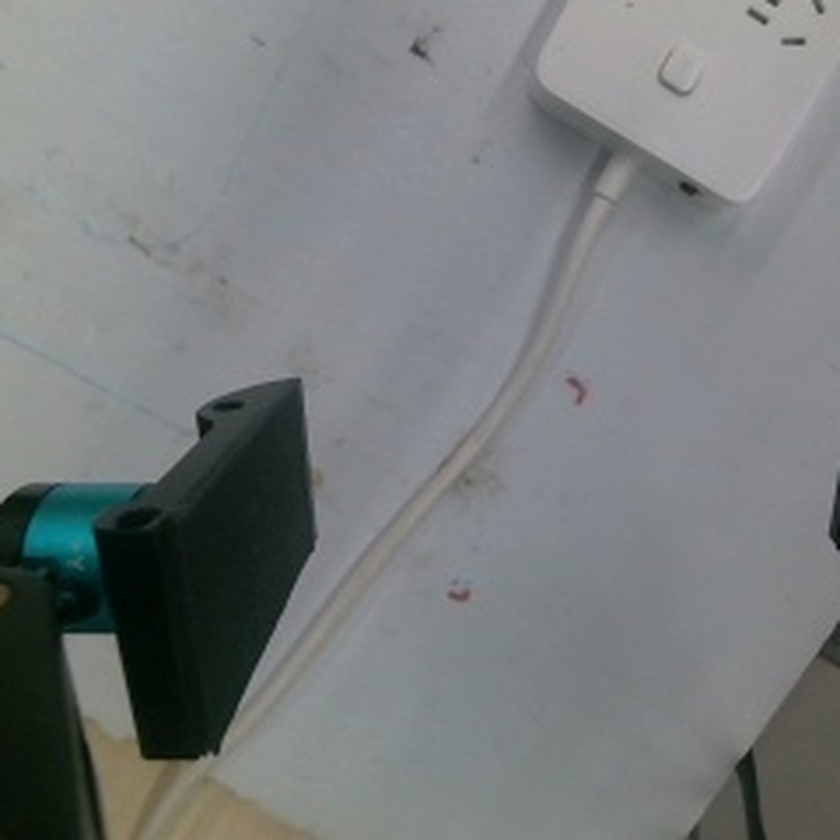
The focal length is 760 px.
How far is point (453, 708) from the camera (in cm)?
31.8
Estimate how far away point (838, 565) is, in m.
0.31
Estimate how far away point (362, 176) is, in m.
0.28
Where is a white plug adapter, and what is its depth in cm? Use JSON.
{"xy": [684, 78], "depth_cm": 24.4}
